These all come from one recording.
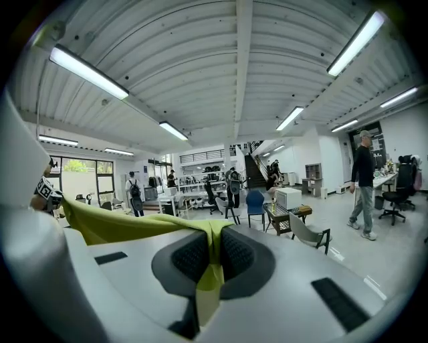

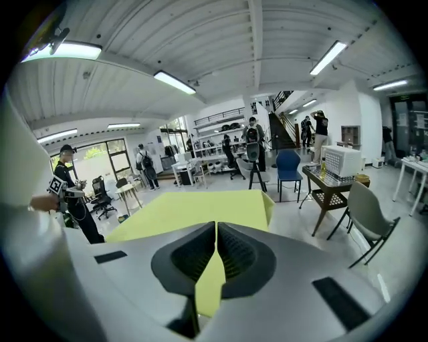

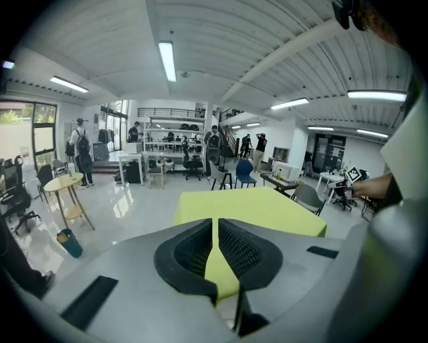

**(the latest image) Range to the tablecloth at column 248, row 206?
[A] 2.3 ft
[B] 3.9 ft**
[A] 2.3 ft

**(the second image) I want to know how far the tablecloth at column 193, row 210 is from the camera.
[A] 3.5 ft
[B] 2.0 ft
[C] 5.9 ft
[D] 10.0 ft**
[B] 2.0 ft

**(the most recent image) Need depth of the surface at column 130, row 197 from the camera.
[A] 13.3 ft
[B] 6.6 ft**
[B] 6.6 ft

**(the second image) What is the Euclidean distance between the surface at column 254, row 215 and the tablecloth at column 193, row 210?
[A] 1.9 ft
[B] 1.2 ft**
[B] 1.2 ft

